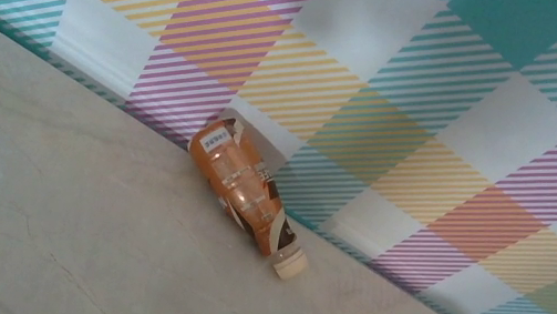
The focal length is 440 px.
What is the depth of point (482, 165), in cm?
42.8
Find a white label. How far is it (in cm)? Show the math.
Pixel: (217, 137)
Opposite edges: (202, 146), (228, 132)
Size in the image = √((228 - 202)² + (146 - 132)²) = 30 px
Physical size ≈ 2.8 cm
Distance = focal length · physical size / size in the image = 440 · 2.8 / 30 = 41.1 cm
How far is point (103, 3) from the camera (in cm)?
38.9
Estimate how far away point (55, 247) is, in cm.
32.6
